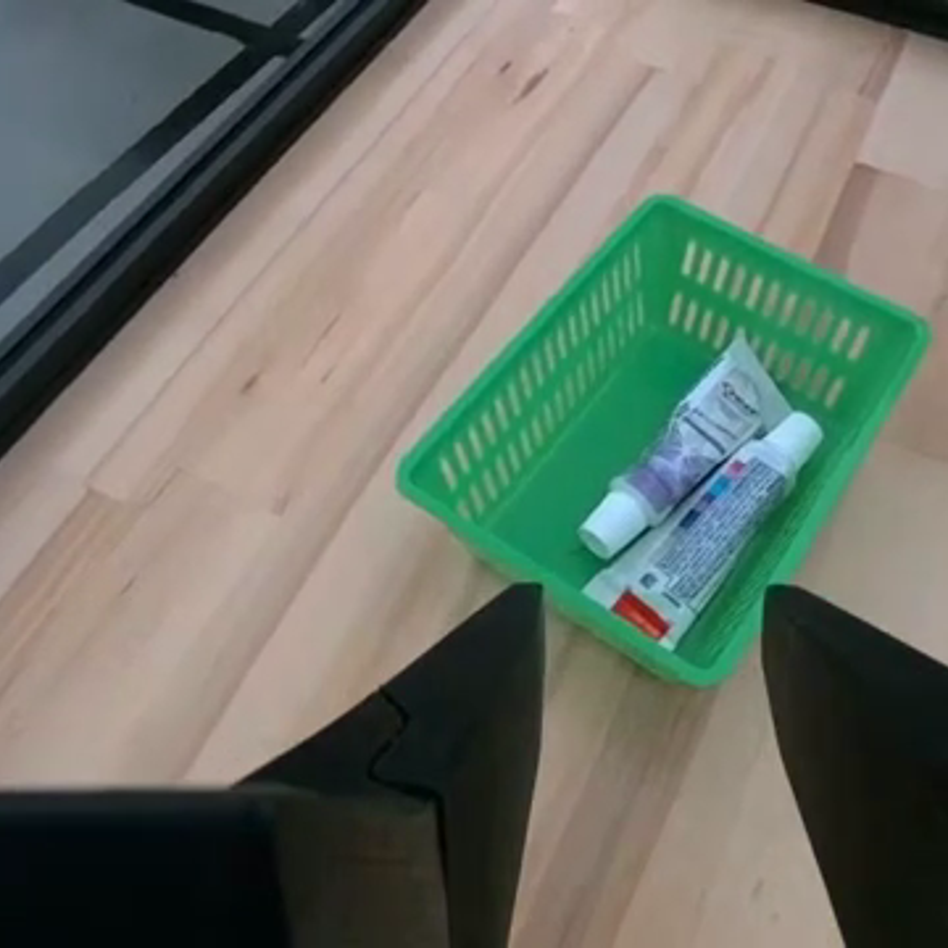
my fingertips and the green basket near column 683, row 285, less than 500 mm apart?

yes

